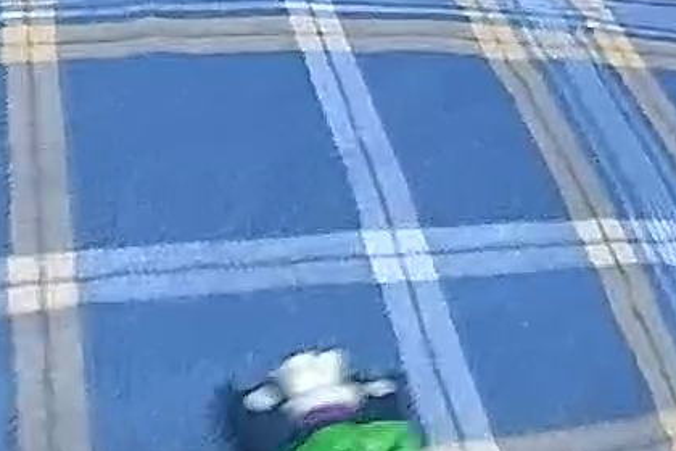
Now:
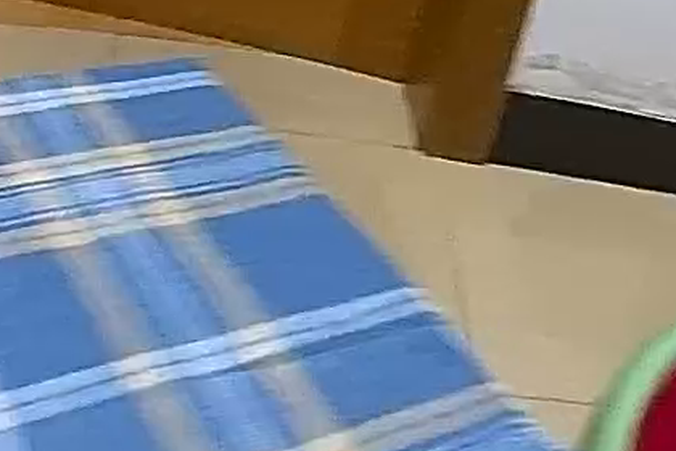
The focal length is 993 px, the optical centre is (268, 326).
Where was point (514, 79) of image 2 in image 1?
out of view
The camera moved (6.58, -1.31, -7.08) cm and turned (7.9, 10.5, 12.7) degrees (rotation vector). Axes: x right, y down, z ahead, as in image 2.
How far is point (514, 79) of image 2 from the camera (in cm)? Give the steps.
Match in image 1: out of view, so can't triangulate
Estimated depth ≈ 137.4 cm
